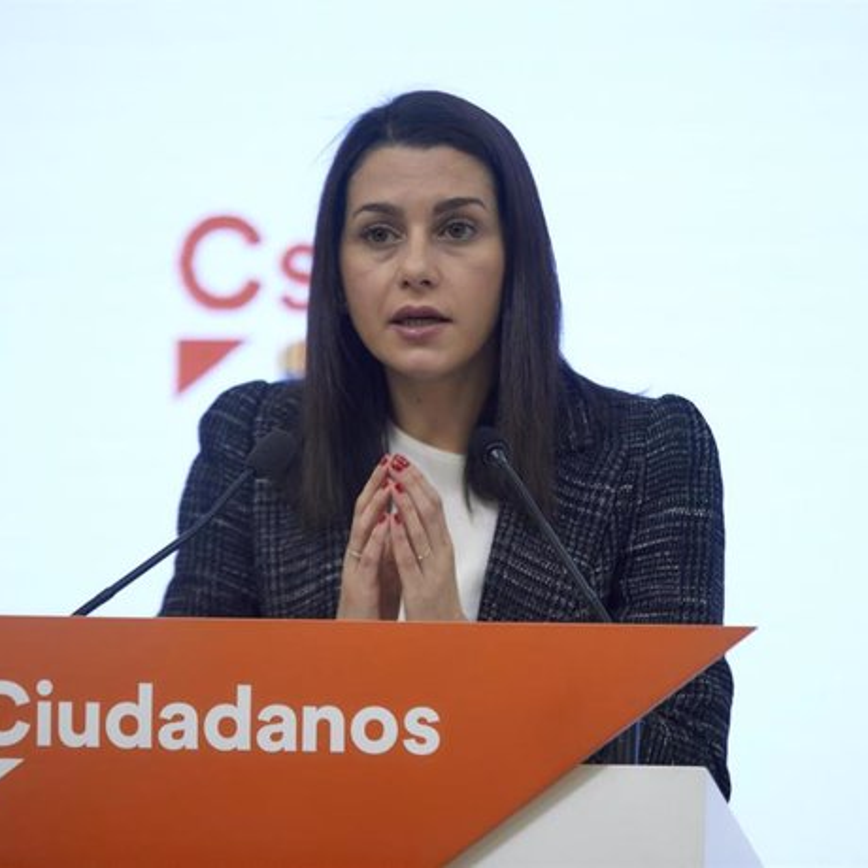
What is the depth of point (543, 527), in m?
4.305
